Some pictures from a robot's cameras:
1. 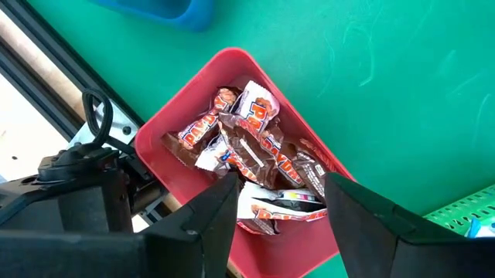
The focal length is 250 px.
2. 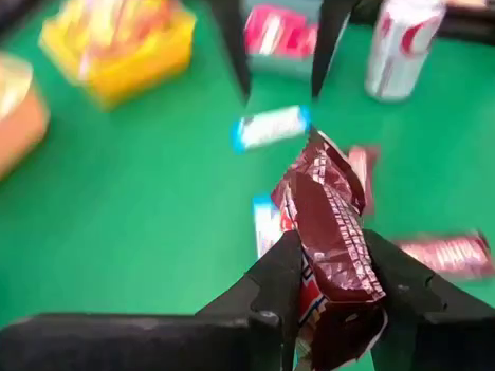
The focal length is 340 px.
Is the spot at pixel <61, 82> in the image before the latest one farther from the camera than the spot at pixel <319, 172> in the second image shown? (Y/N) Y
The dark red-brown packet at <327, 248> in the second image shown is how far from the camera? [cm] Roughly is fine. around 9 cm
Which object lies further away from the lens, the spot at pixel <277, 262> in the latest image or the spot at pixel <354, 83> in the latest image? the spot at pixel <354, 83> in the latest image
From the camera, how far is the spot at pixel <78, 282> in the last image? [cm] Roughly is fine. around 32 cm
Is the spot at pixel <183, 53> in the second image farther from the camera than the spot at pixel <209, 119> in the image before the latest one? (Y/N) Y
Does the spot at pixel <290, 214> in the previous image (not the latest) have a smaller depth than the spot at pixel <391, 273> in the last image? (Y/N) N
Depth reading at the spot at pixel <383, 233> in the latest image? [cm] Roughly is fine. around 32 cm
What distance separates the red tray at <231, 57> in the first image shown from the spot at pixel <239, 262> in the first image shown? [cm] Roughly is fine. around 18 cm
